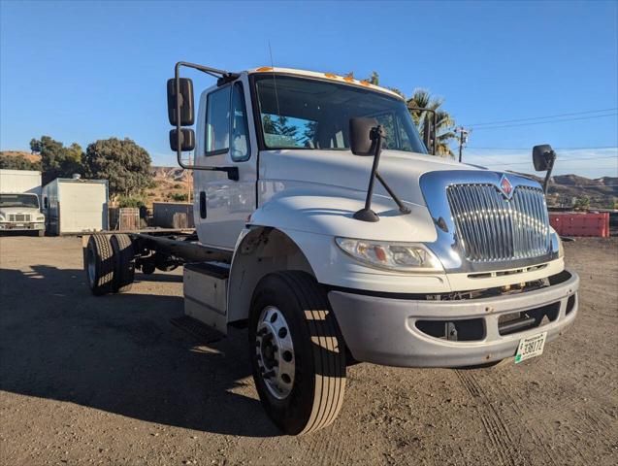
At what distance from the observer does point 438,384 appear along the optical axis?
4156 mm

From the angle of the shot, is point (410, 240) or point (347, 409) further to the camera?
point (347, 409)

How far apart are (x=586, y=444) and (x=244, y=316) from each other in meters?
2.63

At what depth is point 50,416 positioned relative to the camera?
3459 millimetres

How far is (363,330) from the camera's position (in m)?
2.65

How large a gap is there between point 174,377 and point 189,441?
1.18 meters

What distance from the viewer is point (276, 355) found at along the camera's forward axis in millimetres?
3193

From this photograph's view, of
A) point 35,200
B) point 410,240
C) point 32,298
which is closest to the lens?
point 410,240

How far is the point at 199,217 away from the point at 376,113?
2296 millimetres

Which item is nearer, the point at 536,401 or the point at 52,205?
the point at 536,401

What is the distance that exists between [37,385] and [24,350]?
109 cm

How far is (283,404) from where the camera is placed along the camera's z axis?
10.2ft

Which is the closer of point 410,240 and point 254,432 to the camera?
point 410,240

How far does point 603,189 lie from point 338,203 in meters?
83.6

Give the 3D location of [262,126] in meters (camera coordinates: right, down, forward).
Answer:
(-0.41, -0.94, 4.18)

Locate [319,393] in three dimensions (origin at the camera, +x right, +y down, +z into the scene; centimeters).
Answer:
(6, 97, 284)

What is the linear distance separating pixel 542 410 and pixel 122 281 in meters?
6.23

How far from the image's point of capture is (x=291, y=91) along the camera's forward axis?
434 centimetres

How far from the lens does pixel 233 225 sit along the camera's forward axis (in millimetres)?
4695

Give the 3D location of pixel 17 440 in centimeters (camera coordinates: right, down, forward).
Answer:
(-193, 138, 312)

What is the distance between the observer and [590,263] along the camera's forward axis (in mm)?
12523

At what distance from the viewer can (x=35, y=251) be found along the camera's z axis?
49.3 ft

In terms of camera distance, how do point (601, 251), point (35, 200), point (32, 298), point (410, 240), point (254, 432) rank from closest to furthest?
point (410, 240) < point (254, 432) < point (32, 298) < point (601, 251) < point (35, 200)
